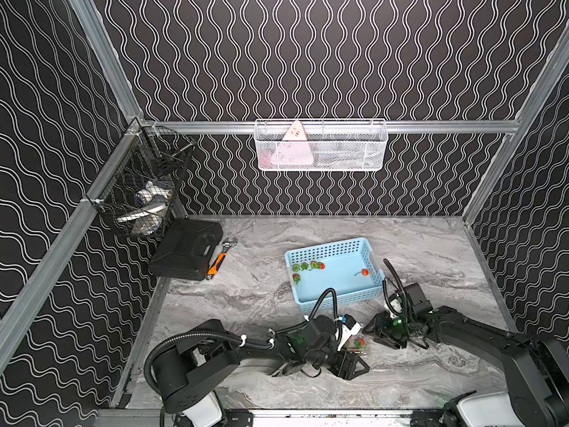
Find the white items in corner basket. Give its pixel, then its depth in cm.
(153, 200), 88.2 cm
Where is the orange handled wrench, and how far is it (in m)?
(228, 243), 1.125 m
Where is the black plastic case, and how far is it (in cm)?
(185, 249), 105.1 cm
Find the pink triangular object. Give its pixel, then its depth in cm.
(294, 149), 87.5 cm
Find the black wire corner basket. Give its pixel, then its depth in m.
(145, 173), 1.020 m
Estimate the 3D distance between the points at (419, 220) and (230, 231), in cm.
76.1
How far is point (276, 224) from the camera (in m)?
1.197
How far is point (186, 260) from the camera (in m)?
1.032
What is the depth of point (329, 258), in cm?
108.2
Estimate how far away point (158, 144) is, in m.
1.005
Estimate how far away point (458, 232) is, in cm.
118.0
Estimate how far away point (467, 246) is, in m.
1.134
